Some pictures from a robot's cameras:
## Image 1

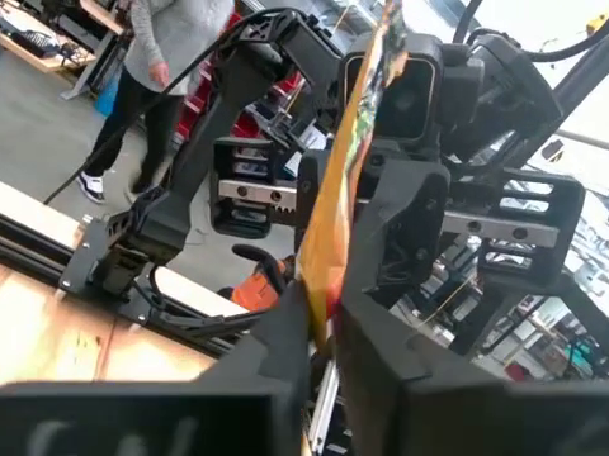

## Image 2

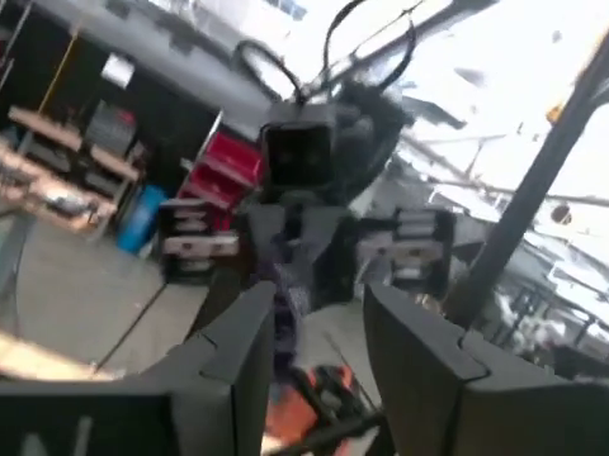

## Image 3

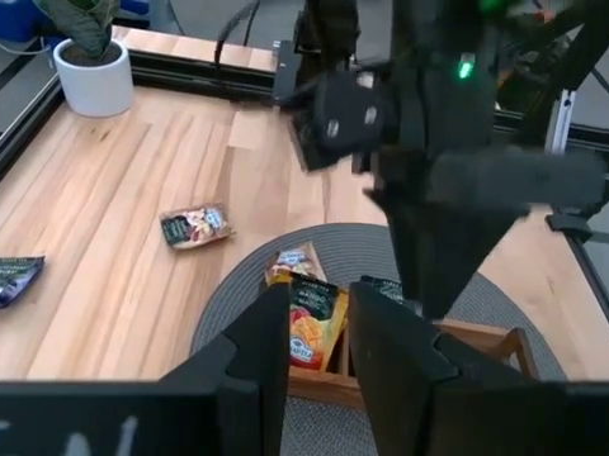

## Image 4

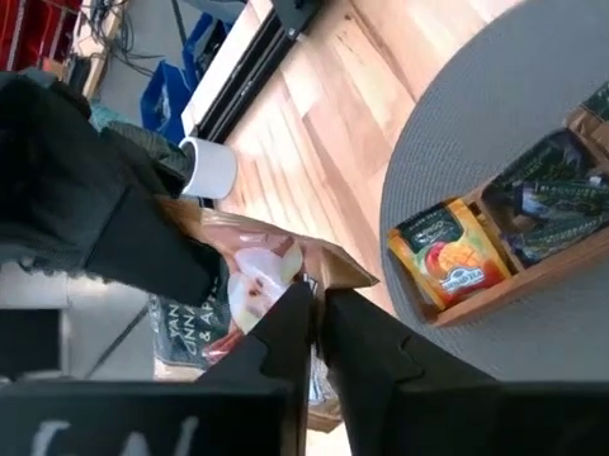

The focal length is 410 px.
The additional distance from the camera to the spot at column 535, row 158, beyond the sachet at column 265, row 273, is 152 mm.
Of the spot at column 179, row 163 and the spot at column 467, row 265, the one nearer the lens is the spot at column 467, row 265.
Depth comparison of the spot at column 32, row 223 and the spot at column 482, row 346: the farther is the spot at column 482, row 346.
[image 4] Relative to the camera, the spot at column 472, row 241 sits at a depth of 315 mm.
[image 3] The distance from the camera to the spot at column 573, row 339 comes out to 460 mm.
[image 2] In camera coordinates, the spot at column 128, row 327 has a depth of 2767 mm.
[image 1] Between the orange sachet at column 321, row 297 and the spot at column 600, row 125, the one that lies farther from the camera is the spot at column 600, row 125.
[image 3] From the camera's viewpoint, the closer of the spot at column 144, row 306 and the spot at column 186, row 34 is the spot at column 144, row 306.
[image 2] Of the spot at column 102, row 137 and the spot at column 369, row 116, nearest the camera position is the spot at column 369, row 116.
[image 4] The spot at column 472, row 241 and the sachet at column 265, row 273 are 247 mm apart.
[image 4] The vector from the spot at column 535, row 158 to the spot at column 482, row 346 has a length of 170 mm.
